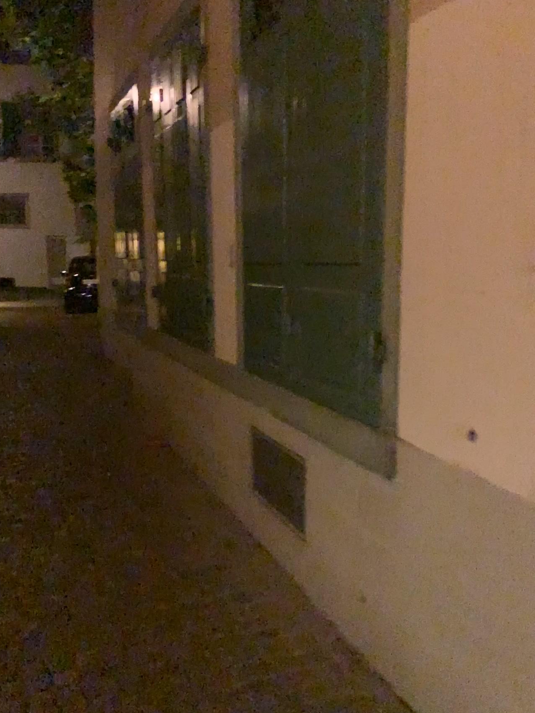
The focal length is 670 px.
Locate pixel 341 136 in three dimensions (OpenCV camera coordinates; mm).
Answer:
(276, -825, 2497)

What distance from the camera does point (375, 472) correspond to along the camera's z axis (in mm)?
2372

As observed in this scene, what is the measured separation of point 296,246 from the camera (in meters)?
2.92

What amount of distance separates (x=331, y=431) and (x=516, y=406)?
3.31 ft

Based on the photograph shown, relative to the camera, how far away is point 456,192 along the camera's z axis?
187cm

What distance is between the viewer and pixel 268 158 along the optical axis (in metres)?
3.16

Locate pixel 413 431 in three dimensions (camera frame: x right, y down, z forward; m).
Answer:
(0.48, 0.24, 2.20)

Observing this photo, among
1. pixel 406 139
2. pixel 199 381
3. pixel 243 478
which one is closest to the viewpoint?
pixel 406 139

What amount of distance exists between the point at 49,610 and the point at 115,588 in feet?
0.96

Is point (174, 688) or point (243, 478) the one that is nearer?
point (174, 688)

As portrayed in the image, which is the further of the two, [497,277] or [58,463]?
[58,463]

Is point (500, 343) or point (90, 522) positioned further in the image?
point (90, 522)

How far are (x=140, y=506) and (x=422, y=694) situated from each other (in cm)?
218

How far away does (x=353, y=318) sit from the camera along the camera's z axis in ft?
8.22

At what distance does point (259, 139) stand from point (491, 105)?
1.73 m

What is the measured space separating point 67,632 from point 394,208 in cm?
206

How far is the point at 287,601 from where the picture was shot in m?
2.90

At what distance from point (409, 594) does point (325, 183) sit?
1.54 metres

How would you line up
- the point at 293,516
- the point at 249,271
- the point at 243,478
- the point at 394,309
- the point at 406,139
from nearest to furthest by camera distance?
the point at 406,139, the point at 394,309, the point at 293,516, the point at 249,271, the point at 243,478

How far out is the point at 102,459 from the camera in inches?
190

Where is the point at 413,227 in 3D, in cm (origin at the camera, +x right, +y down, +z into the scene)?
(46, -41, 210)

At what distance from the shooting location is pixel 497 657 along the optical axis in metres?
1.83

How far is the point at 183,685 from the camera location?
7.77 feet
